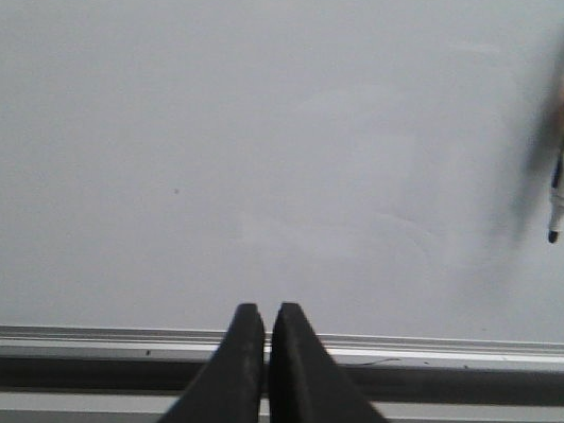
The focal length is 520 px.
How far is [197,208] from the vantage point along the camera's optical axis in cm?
27.6

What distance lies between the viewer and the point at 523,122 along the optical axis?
0.907 ft

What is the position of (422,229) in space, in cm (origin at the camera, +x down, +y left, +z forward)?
(1.0, -7.8, 29.4)

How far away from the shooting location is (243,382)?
0.266 ft

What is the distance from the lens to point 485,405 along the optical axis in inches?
14.17

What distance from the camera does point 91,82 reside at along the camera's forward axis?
247mm

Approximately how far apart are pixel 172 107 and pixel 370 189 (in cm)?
11.2

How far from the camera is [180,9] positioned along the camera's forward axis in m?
0.24

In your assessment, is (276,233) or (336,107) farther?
(276,233)

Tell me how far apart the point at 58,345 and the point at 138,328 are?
0.146 feet

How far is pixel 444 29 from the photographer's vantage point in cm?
25.4

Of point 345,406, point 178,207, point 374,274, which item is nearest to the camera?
point 345,406

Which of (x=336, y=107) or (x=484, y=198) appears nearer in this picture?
(x=336, y=107)

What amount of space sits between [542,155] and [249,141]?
0.16 meters

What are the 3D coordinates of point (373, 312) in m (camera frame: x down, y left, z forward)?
(0.059, -0.054, 0.312)

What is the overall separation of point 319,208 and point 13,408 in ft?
0.69

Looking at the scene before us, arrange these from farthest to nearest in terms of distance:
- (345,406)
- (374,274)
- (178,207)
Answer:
(374,274), (178,207), (345,406)

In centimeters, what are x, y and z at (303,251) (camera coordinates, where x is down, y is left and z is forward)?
(2.2, -1.2, 29.2)

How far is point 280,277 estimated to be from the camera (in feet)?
0.97

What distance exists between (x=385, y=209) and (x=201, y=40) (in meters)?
0.13

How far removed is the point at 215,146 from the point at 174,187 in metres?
0.03

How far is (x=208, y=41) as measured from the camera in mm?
245

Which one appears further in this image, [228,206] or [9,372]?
[9,372]
